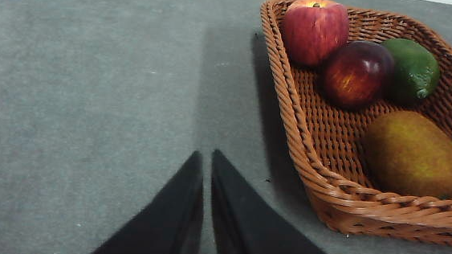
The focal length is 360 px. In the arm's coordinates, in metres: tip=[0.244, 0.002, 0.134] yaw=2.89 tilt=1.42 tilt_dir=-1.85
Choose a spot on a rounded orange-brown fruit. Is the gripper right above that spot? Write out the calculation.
Rounded orange-brown fruit: pixel (413, 153)
Going straight down, the gripper lands: below the picture
Gap right in the picture ~ 0.152 m
Gap up in the picture ~ 0.102 m
Picture right, in the arm's axes = (cos(yaw), sin(yaw)) = (cos(2.89), sin(2.89)) = (-0.969, 0.249)
Picture up, in the arm's axes = (-sin(yaw), cos(yaw)) = (-0.249, -0.969)
Move = gap right * picture right + gap up * picture up = 0.152 * (-0.969, 0.249) + 0.102 * (-0.249, -0.969) = (-0.173, -0.061) m
Goal = tip + move = (0.244, 0.002) + (-0.173, -0.061) = (0.071, -0.059) m
Distance to move = sqrt((-0.173)**2 + (-0.061)**2) = 0.183 m
Lined up (within 0.02 m)? 0.183 >= 0.02, so no
